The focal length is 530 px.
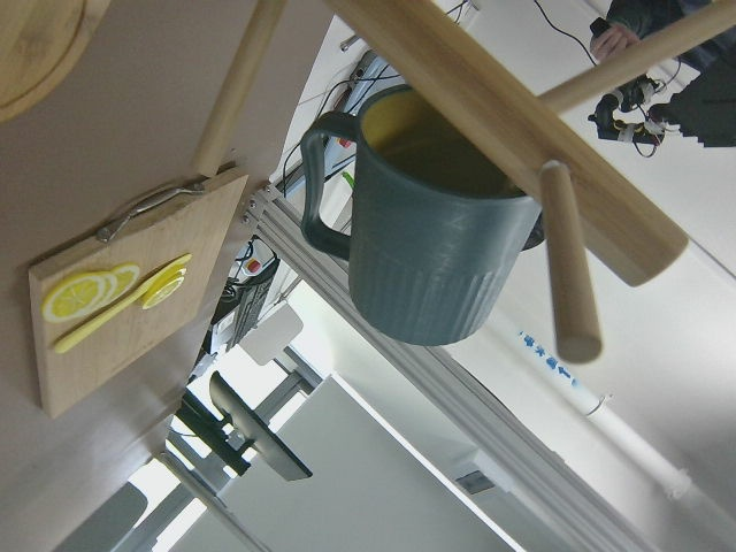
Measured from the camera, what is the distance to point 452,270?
0.223 meters

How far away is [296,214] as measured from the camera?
0.674 meters

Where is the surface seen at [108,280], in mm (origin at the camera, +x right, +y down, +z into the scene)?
(-239, 1, 491)

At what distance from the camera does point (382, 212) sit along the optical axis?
0.221 m

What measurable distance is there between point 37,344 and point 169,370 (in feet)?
1.689

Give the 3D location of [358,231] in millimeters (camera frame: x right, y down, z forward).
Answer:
(-5, -22, 243)

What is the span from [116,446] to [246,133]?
0.879 metres

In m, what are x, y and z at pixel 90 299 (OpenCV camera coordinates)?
(-0.255, 0.019, 0.490)

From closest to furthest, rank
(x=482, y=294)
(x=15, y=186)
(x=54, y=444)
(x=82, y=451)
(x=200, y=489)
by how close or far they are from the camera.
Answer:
(x=482, y=294)
(x=15, y=186)
(x=54, y=444)
(x=82, y=451)
(x=200, y=489)

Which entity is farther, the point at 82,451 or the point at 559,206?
the point at 82,451

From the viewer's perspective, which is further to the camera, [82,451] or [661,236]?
[82,451]

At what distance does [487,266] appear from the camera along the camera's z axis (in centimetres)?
22.5

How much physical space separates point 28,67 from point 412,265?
23.1 centimetres

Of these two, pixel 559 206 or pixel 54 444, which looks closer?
pixel 559 206

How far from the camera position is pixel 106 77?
1.127 ft

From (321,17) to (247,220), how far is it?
287 millimetres

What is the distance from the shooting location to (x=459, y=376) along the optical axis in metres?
0.651

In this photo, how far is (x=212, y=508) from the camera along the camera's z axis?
1.556 m

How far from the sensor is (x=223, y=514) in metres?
1.557

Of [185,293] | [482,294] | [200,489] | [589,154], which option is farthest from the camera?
[200,489]

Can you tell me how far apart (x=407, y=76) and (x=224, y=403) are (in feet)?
4.073

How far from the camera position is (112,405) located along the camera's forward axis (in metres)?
0.888

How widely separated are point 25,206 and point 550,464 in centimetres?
58.6
